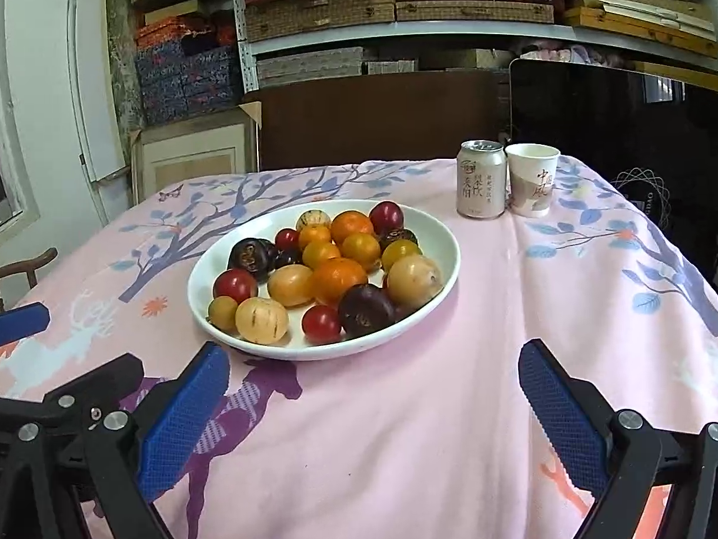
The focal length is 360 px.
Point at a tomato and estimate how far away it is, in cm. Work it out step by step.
Position in the image: (321, 325)
Opposite edges: (301, 324), (340, 324)
Apparent span = 340 - 301 = 39 px
Actual span ≈ 2.9 cm
Distance from the camera = focal length · actual span / apparent span = 360 · 2.9 / 39 = 26.8 cm
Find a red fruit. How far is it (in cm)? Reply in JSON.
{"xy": [233, 282], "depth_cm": 28.8}
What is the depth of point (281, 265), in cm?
34.1
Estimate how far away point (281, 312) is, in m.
0.26
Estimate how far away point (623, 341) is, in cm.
22.2
